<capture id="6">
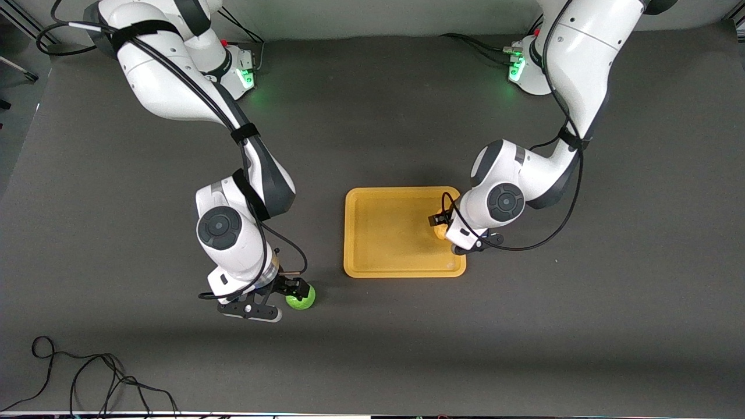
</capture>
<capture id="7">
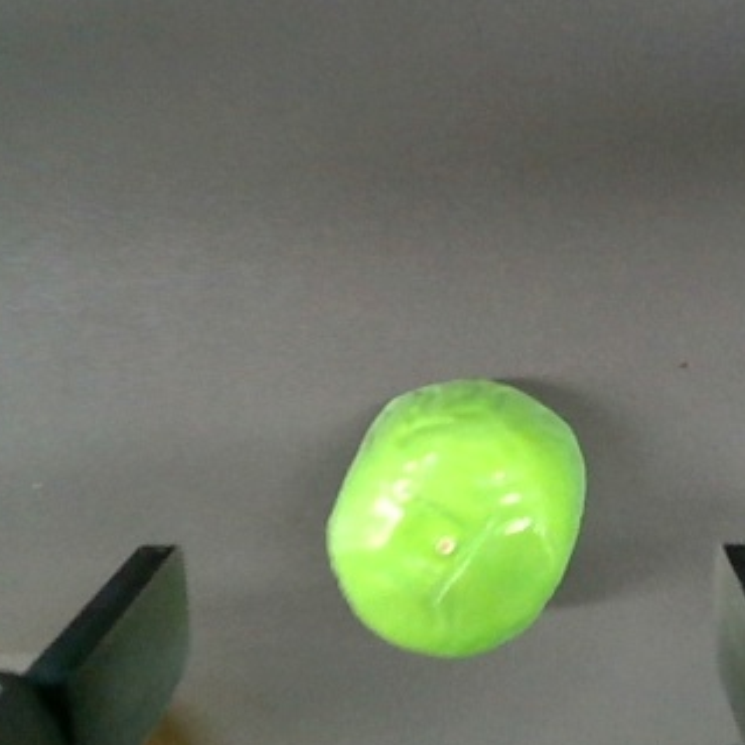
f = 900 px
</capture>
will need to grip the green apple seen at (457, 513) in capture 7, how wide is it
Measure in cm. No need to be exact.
6 cm.
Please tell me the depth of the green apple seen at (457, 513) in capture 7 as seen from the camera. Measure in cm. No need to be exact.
22 cm.
